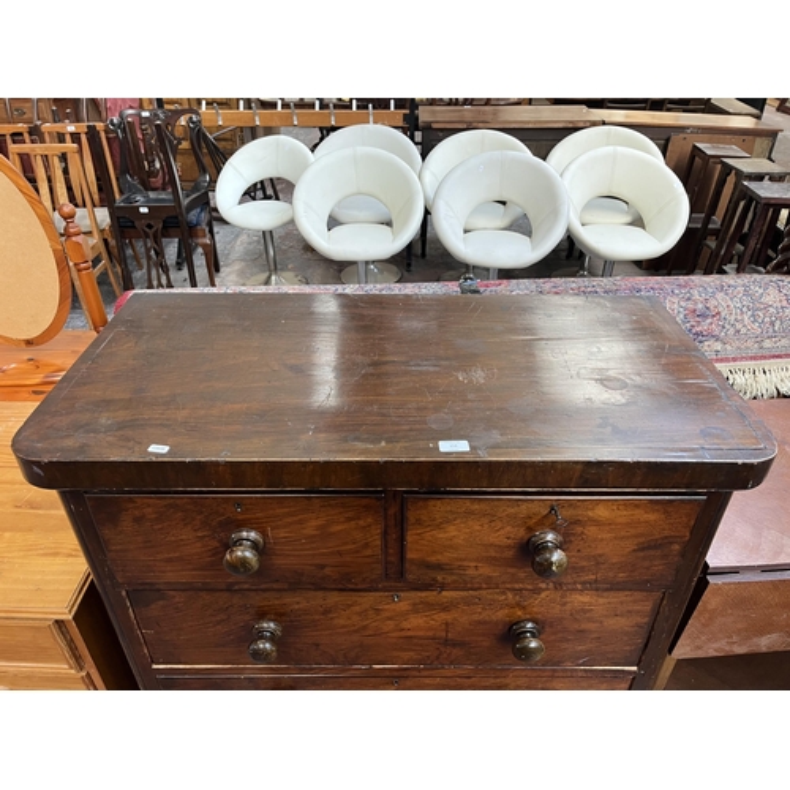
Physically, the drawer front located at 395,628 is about ninety-one centimetres in length.
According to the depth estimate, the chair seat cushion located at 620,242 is three hundred thirty-eight centimetres from the camera.
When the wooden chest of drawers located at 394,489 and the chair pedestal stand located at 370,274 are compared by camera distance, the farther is the chair pedestal stand.
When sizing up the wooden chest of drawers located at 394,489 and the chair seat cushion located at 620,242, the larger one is the wooden chest of drawers.
